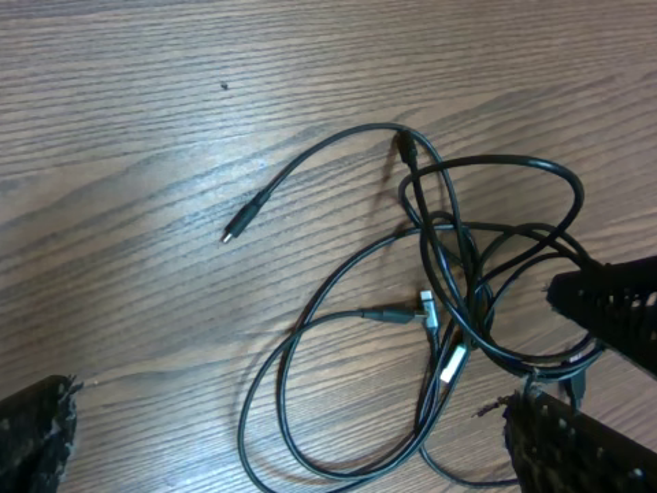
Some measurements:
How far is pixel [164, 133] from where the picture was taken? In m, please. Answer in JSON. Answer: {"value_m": 0.257}
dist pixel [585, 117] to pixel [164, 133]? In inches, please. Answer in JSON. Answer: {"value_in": 13.0}
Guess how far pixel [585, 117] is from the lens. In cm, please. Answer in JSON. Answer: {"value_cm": 37.6}
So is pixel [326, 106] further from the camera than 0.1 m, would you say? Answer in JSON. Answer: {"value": true}
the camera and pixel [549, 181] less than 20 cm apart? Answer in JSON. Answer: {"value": false}
